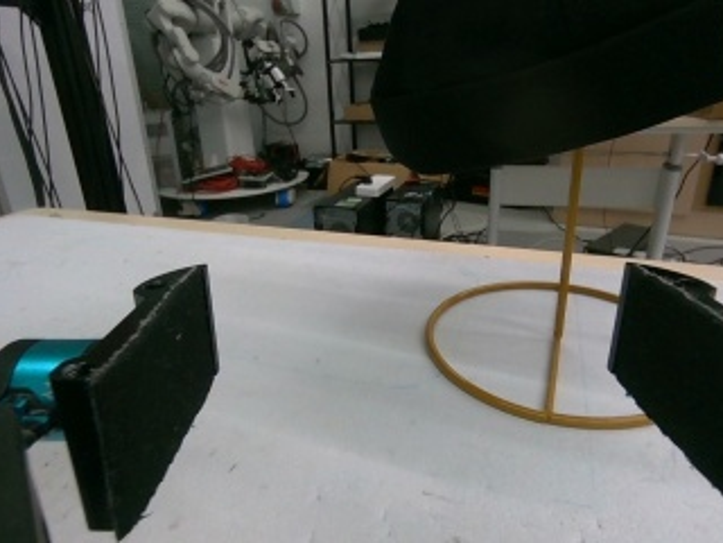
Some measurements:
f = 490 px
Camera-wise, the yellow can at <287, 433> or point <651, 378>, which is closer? Not in frame
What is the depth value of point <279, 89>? 116.3 inches
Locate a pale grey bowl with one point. Not visible
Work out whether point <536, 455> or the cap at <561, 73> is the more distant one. Point <536, 455>
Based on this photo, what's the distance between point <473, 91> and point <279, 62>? 122.4 inches
